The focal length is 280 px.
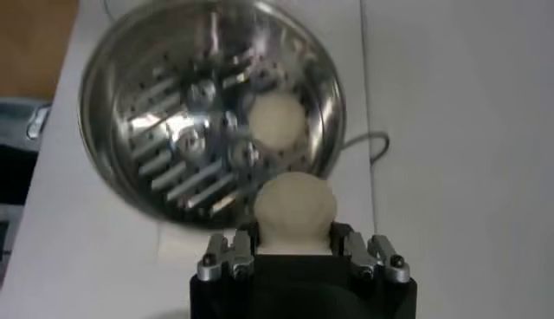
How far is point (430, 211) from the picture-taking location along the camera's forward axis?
556 mm

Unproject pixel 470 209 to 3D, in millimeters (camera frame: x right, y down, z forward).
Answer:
(385, 98, 569)

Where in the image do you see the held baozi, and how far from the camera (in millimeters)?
(294, 208), 215 millimeters

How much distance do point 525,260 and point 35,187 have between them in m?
0.909

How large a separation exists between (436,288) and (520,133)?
16.05 inches

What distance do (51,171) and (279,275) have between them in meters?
0.503

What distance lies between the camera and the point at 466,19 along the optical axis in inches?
27.34

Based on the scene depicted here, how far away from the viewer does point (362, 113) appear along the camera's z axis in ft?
2.032

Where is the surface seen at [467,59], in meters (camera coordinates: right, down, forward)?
(0.438, -0.237, 0.659)

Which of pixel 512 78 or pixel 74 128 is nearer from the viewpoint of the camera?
pixel 74 128

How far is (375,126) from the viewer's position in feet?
1.951

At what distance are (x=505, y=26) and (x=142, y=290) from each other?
3.248 feet

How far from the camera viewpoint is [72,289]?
431 millimetres

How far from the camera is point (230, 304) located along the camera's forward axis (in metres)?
0.129

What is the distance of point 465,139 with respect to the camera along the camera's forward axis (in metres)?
0.607

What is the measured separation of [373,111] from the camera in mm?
609

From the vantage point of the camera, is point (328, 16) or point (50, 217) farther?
point (328, 16)

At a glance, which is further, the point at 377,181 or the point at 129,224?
the point at 377,181
